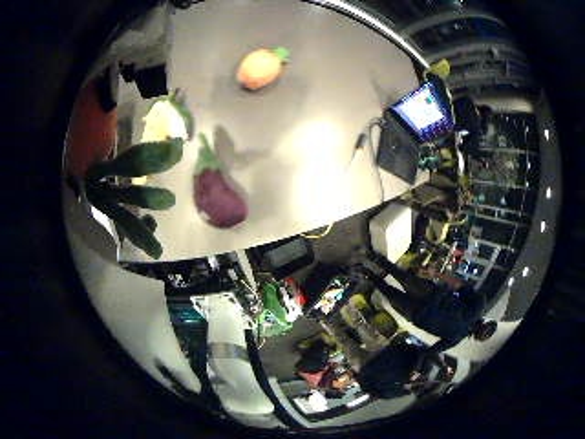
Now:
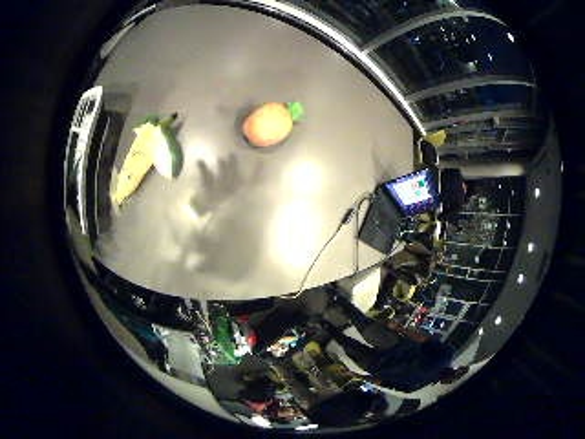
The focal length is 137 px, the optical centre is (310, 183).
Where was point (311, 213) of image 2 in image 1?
[322, 141]
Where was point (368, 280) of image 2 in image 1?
[399, 221]
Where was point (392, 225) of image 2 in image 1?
[409, 151]
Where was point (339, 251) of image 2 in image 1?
[360, 179]
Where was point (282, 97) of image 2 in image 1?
[266, 45]
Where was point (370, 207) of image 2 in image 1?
[382, 134]
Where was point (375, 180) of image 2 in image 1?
[380, 105]
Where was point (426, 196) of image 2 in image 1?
[438, 115]
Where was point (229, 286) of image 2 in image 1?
[260, 228]
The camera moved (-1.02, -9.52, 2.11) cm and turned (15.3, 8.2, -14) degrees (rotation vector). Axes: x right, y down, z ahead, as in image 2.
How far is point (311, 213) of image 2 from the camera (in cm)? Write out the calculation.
Same point in image 1: (322, 141)
Lens distortion: small
Without the rotation = (322, 141) rotated by (-15.3, -8.2, 14) degrees = (307, 180)
Disparity in y = 180 − 213 = -33 px
Pixels from centre = 180 − 183 = -3 px
Depth = (focal length × move down − pixels from centre × move ahead) ÷ disparity = (137 × (-9.52) − (-3) × 2.11) ÷ (-33) = (-1304.24 − (-6.33)) ÷ (-33) = -1297.91 ÷ (-33) = 39.3 cm
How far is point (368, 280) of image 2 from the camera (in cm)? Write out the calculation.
Same point in image 1: (399, 221)
Lens distortion: too large to triangulate
Depth ≈ 115.6 cm
